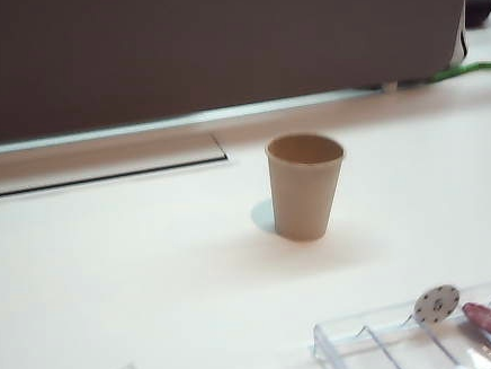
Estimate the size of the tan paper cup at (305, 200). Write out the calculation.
Actual size ≈ 10.6 cm
Endpoints: (305, 134), (305, 239)
Size in the image = 239 − 134 = 105 px
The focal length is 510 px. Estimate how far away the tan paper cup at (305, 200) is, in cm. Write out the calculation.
Distance from the camera = focal length × actual size / size in the image = 510 × 10.6 / 105 = 51.5 cm
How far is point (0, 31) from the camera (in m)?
0.650
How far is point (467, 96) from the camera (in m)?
0.813
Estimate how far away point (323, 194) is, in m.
0.485
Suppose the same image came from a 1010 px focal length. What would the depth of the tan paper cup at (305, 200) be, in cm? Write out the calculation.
Distance from the camera = focal length × actual size / size in the image = 1010 × 10.6 / 105 = 102.0 cm
